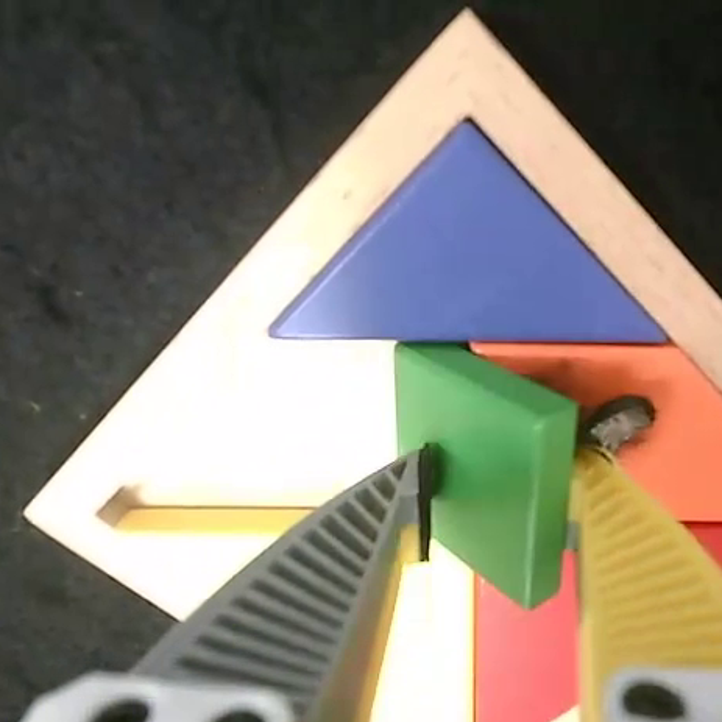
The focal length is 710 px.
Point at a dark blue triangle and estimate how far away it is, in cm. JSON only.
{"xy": [467, 251], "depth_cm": 11.3}
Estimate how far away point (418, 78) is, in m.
0.102
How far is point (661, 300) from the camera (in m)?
0.116
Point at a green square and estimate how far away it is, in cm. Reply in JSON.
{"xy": [484, 470], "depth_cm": 11.2}
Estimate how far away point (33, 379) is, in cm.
12.7
